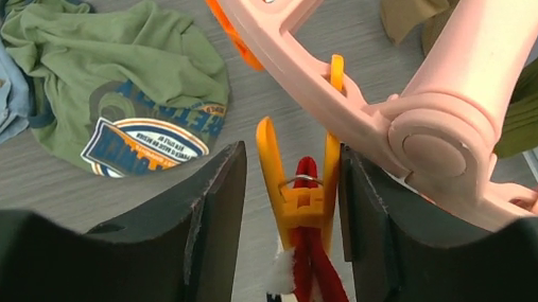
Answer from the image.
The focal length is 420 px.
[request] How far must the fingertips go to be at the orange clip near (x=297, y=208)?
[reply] About 0.018 m.
